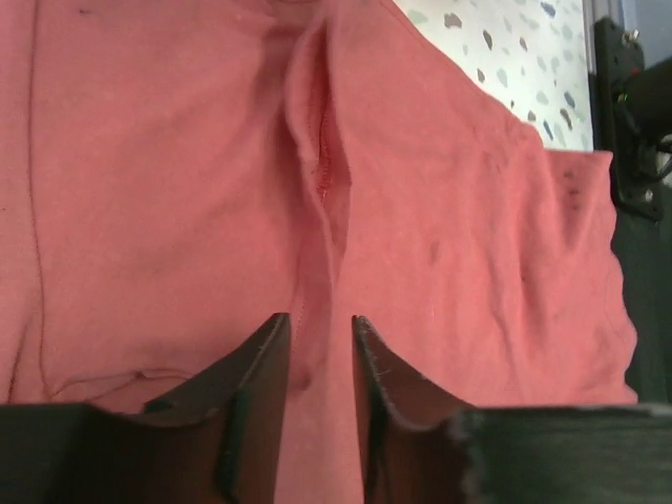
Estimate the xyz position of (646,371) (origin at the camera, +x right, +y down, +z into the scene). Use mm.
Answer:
(235, 90, 313)

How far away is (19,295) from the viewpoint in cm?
13.6

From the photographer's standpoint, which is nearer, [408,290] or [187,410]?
[187,410]

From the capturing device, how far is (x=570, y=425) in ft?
0.109

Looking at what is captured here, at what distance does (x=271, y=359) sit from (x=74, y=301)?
8.7 centimetres

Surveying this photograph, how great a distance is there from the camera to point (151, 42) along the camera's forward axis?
17.5 centimetres

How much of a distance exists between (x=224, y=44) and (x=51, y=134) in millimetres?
87

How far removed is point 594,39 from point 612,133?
113mm

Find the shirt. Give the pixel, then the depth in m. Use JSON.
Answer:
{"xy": [158, 158], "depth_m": 0.168}

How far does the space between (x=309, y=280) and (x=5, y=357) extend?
113 mm

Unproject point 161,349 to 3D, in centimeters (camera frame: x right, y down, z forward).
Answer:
(-6.9, 3.5, 15.4)

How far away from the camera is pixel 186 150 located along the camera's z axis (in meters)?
0.175

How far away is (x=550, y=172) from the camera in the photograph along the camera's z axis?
0.966 feet

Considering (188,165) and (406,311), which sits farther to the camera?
(406,311)

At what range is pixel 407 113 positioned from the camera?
0.246 m

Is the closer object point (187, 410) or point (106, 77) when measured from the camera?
point (187, 410)

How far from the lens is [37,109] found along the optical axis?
149 millimetres

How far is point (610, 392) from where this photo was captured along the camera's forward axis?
28.6cm
